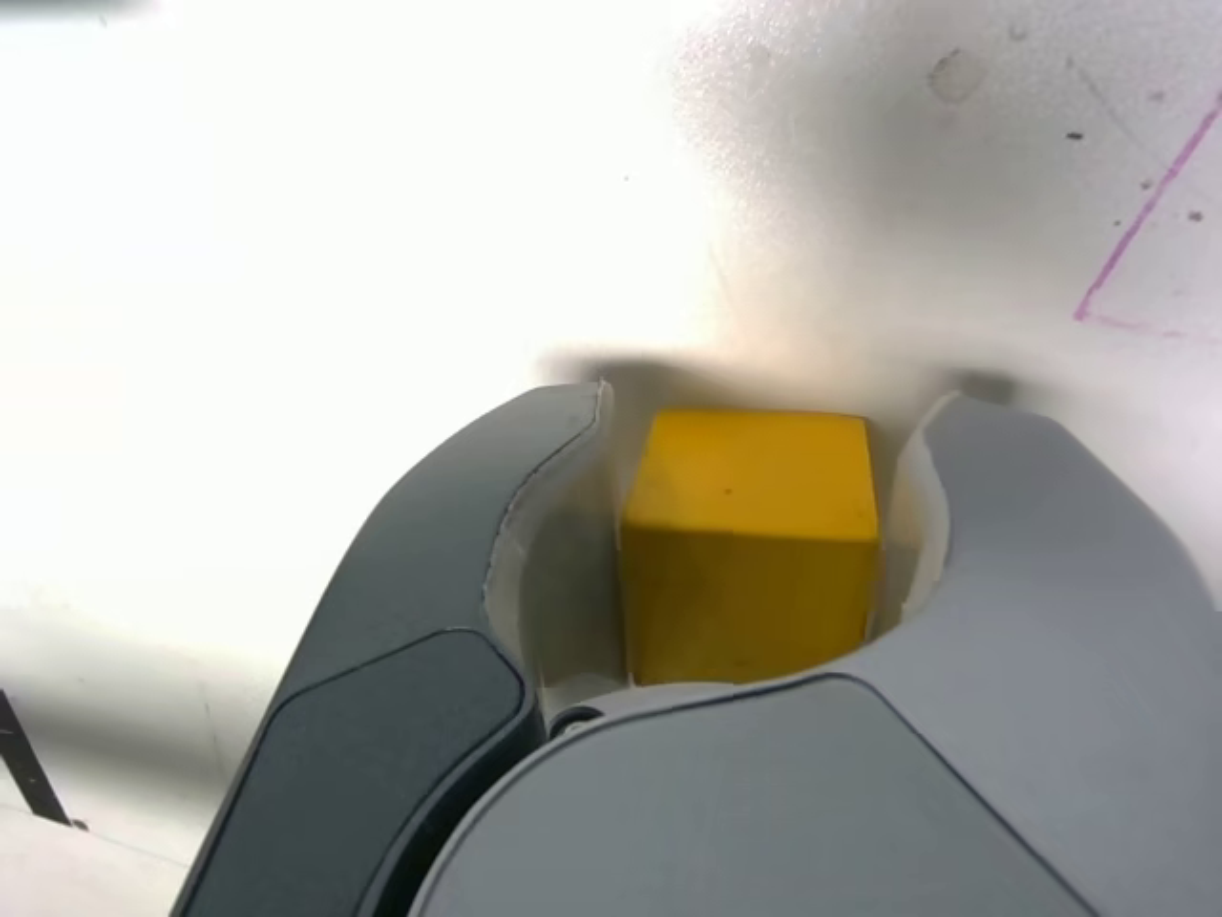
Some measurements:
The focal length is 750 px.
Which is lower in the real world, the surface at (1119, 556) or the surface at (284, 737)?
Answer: the surface at (1119, 556)
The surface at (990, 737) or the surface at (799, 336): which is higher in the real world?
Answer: the surface at (990, 737)
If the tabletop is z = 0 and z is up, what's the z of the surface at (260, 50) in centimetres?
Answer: 0.0 cm
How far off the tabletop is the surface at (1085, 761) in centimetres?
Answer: 9.3 cm
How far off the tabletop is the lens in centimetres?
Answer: 13.3 cm
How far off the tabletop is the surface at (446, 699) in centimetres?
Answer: 9.2 cm
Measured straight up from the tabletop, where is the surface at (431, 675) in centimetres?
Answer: 8.9 cm
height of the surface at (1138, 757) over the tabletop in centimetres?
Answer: 9.1 cm
